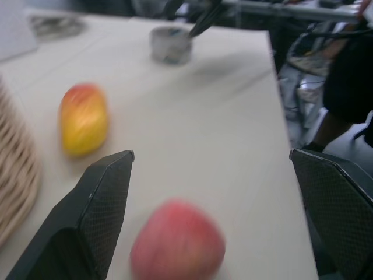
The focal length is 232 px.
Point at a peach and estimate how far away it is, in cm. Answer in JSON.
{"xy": [178, 245], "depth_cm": 13.1}
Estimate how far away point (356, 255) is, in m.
0.064
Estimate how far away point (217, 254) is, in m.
0.137
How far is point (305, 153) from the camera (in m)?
0.094
